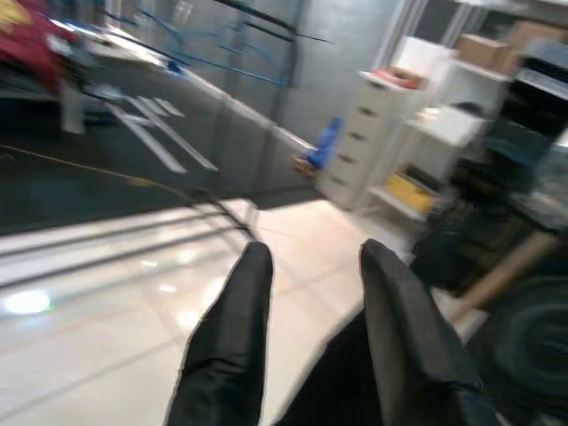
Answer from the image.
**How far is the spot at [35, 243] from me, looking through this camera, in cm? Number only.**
109

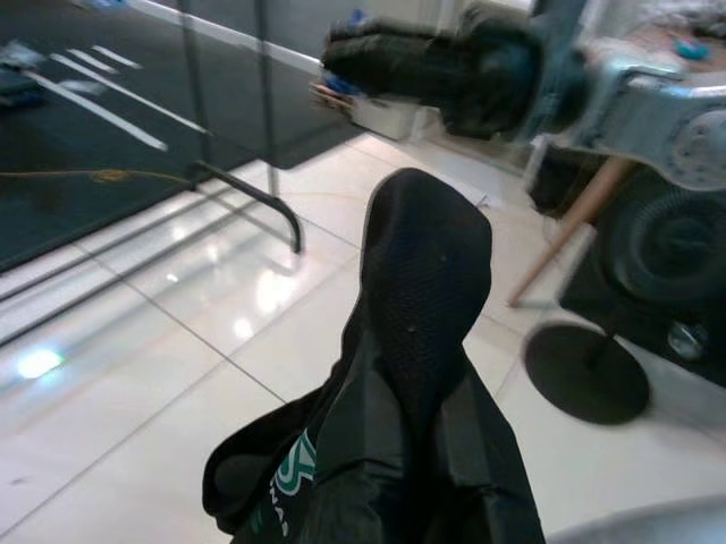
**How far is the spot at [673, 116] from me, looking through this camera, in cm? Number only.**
25

